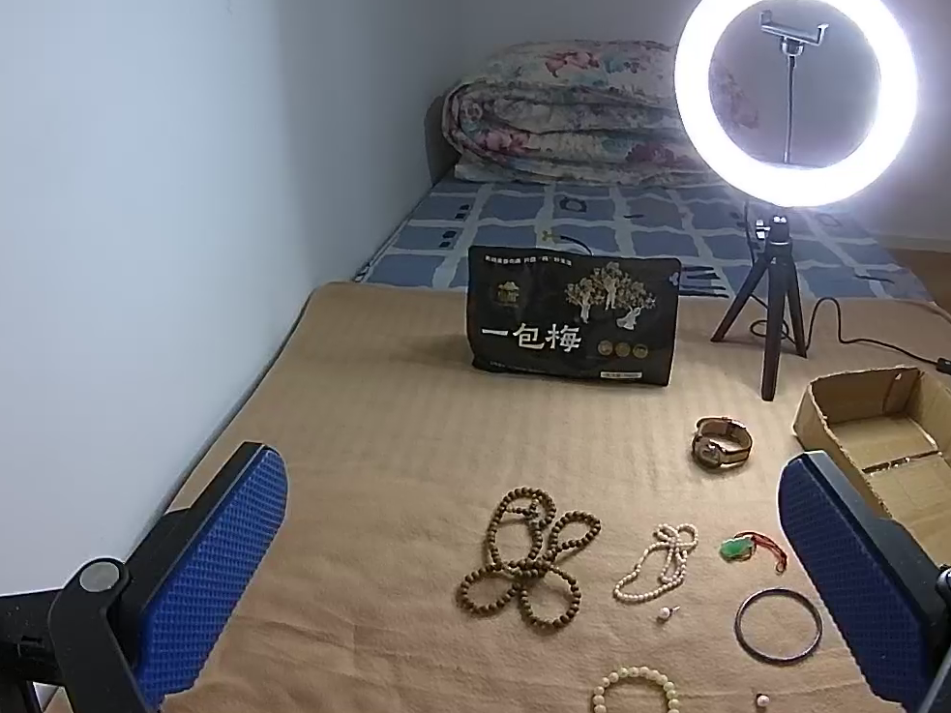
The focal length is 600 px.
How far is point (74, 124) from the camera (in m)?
0.35
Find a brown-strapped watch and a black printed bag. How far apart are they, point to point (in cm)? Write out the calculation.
Brown-strapped watch: at (720, 442), depth ≈ 56.2 cm
Black printed bag: at (543, 311), depth ≈ 65.6 cm
Gap across the image ≈ 21.8 cm
Depth gap = 65.6 − 56.2 = 9.4 cm
Distance = √(gap across the image² + depth gap²) = √(21.8² + 9.4²) = 23.7 cm
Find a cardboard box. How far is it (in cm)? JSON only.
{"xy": [913, 451], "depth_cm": 51.0}
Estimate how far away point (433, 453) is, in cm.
55.5
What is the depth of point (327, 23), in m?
0.79
